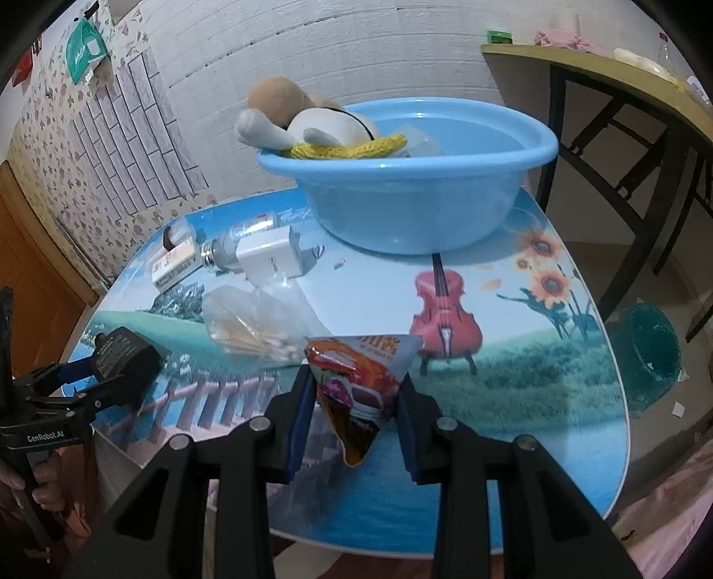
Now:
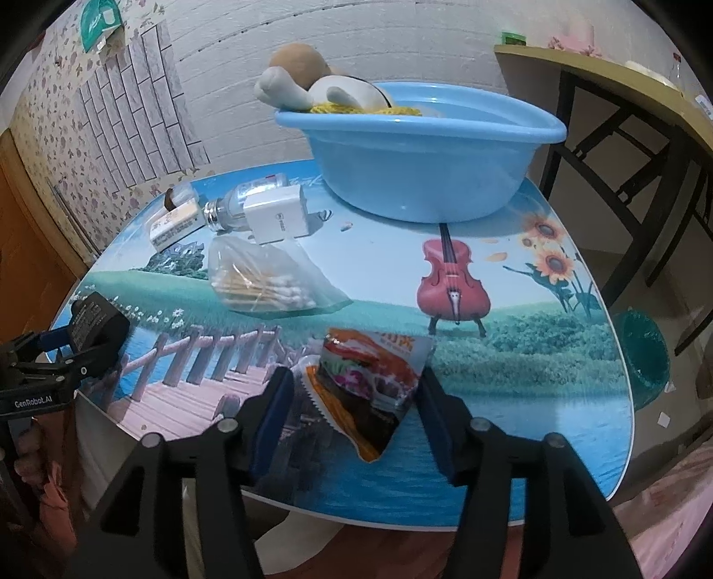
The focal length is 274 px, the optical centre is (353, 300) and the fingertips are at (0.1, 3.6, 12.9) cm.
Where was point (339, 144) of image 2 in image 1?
[325, 187]
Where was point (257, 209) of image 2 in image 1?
[249, 254]
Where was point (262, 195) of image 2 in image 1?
[253, 239]
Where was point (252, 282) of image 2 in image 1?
[248, 336]
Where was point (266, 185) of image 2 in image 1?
[258, 225]
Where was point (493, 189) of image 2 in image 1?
[486, 214]
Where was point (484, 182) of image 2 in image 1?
[476, 210]
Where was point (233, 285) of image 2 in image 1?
[231, 338]
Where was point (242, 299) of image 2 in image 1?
[241, 350]
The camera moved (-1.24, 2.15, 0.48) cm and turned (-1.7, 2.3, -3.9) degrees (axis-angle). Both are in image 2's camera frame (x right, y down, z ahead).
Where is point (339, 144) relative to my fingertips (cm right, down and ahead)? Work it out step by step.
In image 1: (325, 187)
Lens distortion: too large to triangulate
Estimated depth: about 15.5 cm
Right of the camera: about -0.9 cm
Down from the camera: about -9.9 cm
Offset = (right, down, depth) - fingertips = (-0.9, -9.9, 15.5) - (0.1, 3.6, 12.9) = (-1.0, -13.5, 2.6) cm
Between the fingers? no
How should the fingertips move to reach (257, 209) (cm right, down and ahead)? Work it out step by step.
In image 1: (249, 254)
Lens distortion: too large to triangulate
Estimated depth: about 18.5 cm
Right of the camera: about -7.1 cm
Down from the camera: about -6.7 cm
Offset = (right, down, depth) - fingertips = (-7.1, -6.7, 18.5) - (0.1, 3.6, 12.9) = (-7.2, -10.3, 5.6) cm
Between the fingers? no
